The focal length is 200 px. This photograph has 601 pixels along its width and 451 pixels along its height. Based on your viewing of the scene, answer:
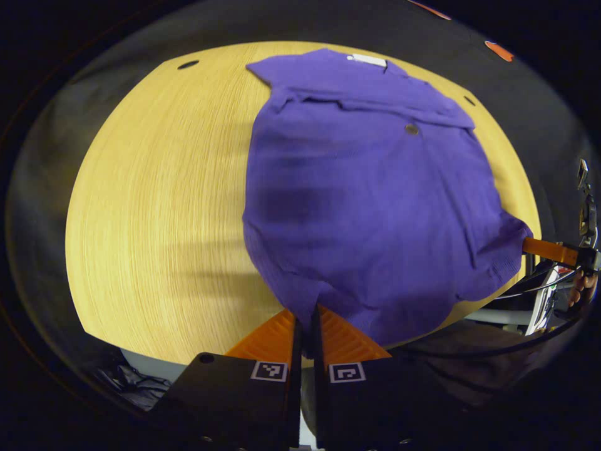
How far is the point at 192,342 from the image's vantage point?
0.527 ft

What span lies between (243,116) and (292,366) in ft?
1.005

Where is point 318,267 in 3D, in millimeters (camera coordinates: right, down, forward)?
(17, 45, 186)

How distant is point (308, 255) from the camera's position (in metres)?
0.189

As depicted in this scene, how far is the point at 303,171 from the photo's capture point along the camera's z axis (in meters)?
0.213

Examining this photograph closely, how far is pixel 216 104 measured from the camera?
24.0 centimetres

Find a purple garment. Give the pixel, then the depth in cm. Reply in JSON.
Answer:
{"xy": [370, 200], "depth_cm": 21.0}

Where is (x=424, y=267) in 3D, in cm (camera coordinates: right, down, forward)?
(14.6, 5.6, 19.8)

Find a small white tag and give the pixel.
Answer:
[366,59]

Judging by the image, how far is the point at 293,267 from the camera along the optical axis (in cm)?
18.3

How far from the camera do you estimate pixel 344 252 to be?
0.633 feet

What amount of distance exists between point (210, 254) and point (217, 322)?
0.082m

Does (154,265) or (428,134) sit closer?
(154,265)

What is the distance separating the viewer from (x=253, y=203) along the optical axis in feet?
0.650

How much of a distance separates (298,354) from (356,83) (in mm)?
397

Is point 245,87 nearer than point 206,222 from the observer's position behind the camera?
No

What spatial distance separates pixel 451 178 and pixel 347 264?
0.219m

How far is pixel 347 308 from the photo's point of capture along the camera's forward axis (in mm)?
172

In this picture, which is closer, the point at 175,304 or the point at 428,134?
the point at 175,304
